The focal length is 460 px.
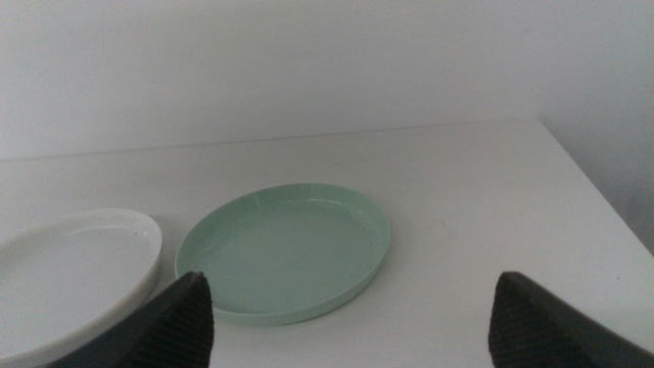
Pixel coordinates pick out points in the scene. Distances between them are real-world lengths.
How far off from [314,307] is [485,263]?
144mm

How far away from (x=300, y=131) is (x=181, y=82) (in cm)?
16.9

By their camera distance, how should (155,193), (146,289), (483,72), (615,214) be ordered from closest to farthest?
(146,289)
(615,214)
(155,193)
(483,72)

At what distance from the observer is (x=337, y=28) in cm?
56.7

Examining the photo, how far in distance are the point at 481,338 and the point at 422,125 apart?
367mm

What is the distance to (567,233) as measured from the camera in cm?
38.9

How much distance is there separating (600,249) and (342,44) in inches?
14.33

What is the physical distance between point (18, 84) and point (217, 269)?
0.444 m

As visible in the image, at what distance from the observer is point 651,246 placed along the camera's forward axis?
60.8 cm

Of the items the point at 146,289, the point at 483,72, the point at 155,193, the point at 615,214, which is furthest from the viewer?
the point at 483,72

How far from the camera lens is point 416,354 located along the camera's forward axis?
0.978 ft

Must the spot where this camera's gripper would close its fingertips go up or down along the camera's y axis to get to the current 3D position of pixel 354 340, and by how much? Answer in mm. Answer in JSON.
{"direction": "down", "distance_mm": 73}

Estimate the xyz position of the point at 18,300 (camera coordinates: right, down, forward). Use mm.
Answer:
(-251, 95, 385)

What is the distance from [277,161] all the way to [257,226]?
15.1 centimetres

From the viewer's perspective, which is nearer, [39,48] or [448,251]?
[448,251]

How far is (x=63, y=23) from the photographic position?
1.910 ft

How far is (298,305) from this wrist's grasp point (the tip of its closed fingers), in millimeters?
235

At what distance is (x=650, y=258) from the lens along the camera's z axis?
0.351m

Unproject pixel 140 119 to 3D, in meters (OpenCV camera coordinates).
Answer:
(-0.247, -0.093, 0.638)

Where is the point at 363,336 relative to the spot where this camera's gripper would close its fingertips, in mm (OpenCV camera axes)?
(22, 70, 196)

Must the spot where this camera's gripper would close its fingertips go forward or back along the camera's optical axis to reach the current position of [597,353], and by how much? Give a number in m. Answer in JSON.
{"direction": "back", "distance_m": 0.040}

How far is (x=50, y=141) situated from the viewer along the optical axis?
0.664 m

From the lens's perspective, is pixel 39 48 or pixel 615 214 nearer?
pixel 615 214

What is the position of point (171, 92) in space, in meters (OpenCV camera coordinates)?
(-0.198, -0.125, 0.617)

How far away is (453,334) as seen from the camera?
0.308 metres

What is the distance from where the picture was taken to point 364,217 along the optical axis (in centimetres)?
43.5
